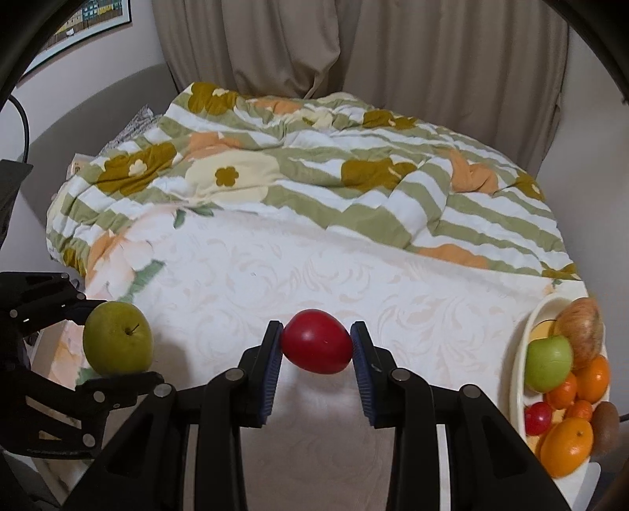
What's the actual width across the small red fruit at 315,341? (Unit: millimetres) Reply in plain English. Edge to edge, the small red fruit at 315,341 spans 34 mm.
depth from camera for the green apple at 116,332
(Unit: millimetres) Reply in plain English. Seen from the camera, the green apple at 116,332 lies at a depth of 98 mm.
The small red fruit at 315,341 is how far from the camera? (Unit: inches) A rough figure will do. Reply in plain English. Along the camera's viewing axis, the small red fruit at 315,341 is 4 in out.
